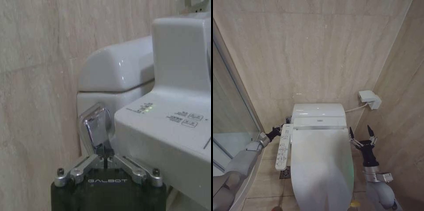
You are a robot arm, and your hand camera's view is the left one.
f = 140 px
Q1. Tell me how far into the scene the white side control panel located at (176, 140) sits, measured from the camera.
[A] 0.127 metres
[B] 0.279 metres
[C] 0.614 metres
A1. A

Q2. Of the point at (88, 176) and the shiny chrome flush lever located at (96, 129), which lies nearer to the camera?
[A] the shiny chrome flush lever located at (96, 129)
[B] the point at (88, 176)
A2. B

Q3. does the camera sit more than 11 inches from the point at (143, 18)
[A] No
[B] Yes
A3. B

